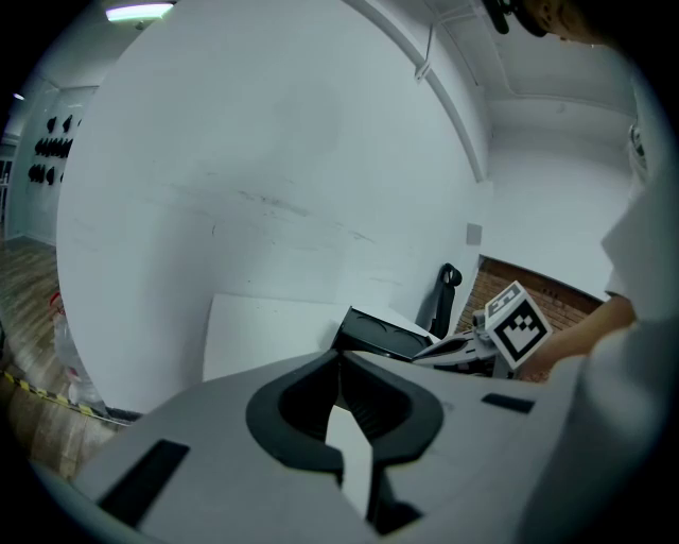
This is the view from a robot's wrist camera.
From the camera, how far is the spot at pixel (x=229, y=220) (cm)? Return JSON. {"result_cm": 35.8}
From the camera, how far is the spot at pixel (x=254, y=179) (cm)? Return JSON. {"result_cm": 35.7}
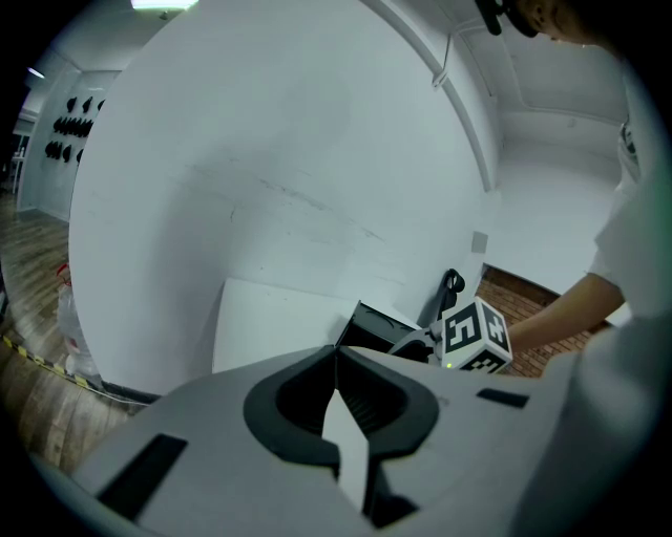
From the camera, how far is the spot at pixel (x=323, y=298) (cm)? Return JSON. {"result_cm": 57.6}
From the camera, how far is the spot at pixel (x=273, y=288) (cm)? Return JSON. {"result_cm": 46.7}
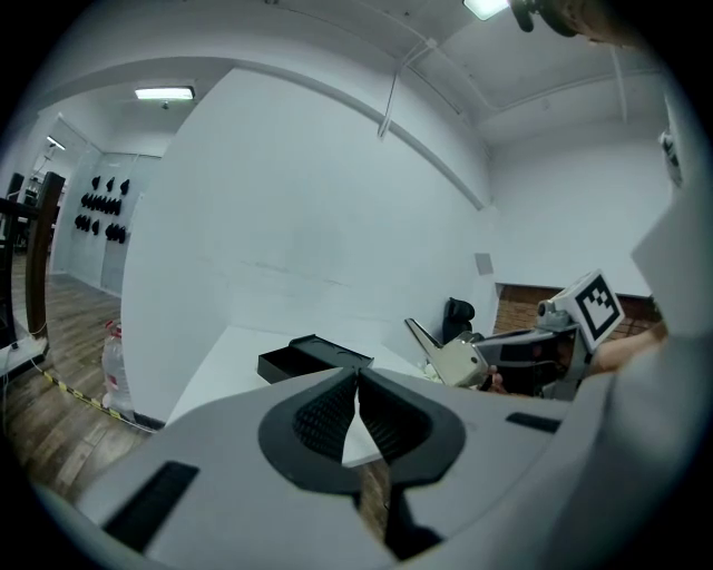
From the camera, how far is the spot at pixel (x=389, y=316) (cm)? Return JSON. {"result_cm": 98.8}
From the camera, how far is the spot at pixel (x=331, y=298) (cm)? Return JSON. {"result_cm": 81.7}
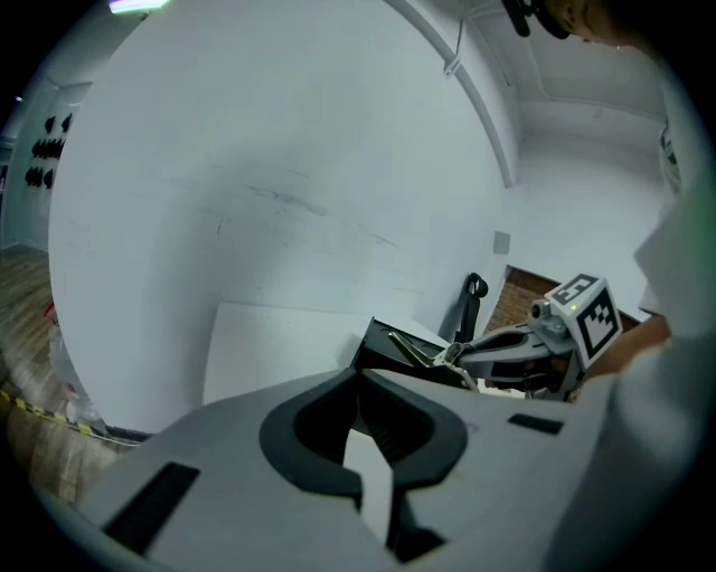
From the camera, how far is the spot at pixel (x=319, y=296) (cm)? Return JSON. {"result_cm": 51.4}
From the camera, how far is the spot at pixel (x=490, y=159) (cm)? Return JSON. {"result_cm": 86.4}
